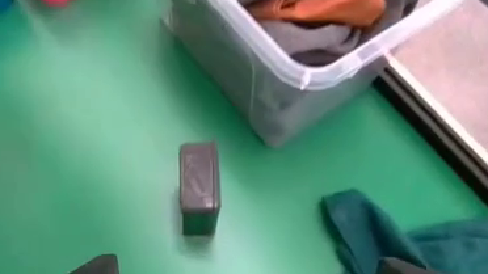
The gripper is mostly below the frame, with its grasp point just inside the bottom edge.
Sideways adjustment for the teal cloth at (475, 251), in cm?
Right: 22.0 centimeters.
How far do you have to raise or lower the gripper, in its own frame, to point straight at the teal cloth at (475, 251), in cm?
Down: 11.5 centimeters.
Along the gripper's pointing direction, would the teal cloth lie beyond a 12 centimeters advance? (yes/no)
Yes.
